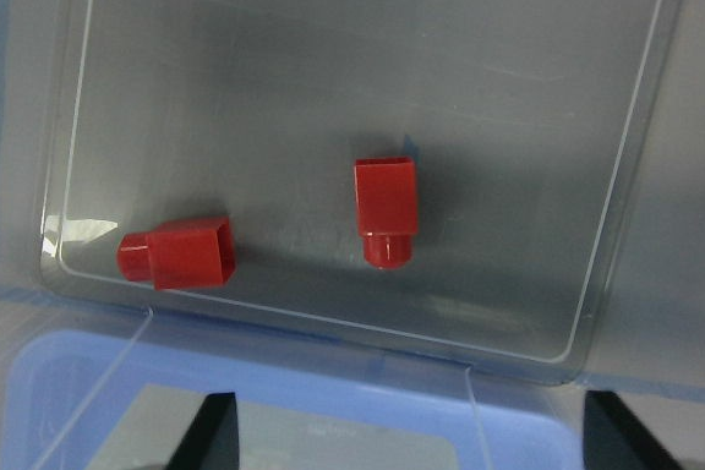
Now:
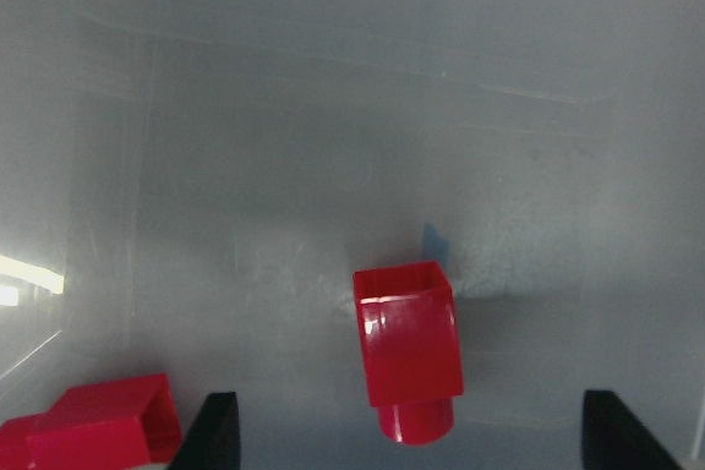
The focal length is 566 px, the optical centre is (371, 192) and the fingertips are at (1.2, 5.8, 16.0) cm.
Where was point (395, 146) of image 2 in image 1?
[389, 82]
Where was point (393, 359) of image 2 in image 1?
[374, 204]
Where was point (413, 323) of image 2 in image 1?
[388, 183]
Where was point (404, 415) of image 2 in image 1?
[380, 244]
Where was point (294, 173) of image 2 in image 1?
[321, 95]
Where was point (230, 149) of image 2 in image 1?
[280, 78]
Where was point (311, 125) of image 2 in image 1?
[335, 66]
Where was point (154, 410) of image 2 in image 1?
[223, 236]
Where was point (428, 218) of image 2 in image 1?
[407, 130]
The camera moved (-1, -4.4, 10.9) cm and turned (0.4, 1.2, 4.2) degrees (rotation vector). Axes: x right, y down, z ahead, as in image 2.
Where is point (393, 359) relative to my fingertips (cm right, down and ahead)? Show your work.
Match in image 1: (374, 204)
Lens distortion: small
Corrected for the turn = (374, 204) rotated by (-0.4, -1.2, -4.2) degrees = (363, 208)
Shift in y = 208 - 359 = -151 px
Pixels from centre = 208 - 192 = 16 px
Depth = (focal length * move down - pixels from centre * move ahead) / shift = (566 * (-4.4) - 16 * 10.9) / (-151) = (-2490.4 - 174.4) / (-151) = -2664.8 / (-151) = 17.6 cm
Right of the camera = (x - centre x) * depth / focal length = (393 - 371) * 17.6 / 566 = 0.7 cm
Down from the camera = (y - centre y) * depth / focal length = (359 - 192) * 17.6 / 566 = 5.2 cm
Offset = (right, down, depth) - fingertips = (0.7, 5.2, 17.6) - (1.2, 5.8, 16.0) = (-0.5, -0.6, 1.6) cm
Between the fingers? no
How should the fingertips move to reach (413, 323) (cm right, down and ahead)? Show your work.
Match in image 1: (388, 183)
Lens distortion: small
Corrected for the turn = (388, 183) rotated by (-0.4, -1.2, -4.2) degrees = (376, 186)
Shift in y = 186 - 323 = -137 px
Pixels from centre = 186 - 192 = -6 px
Depth = (focal length * move down - pixels from centre * move ahead) / shift = (566 * (-4.4) - (-6) * 10.9) / (-137) = (-2490.4 - (-65.4)) / (-137) = -2425 / (-137) = 17.7 cm
Right of the camera = (x - centre x) * depth / focal length = (413 - 371) * 17.7 / 566 = 1.3 cm
Down from the camera = (y - centre y) * depth / focal length = (323 - 192) * 17.7 / 566 = 4.1 cm
Offset = (right, down, depth) - fingertips = (1.3, 4.1, 17.7) - (1.2, 5.8, 16.0) = (0.1, -1.7, 1.7) cm
Between the fingers? no
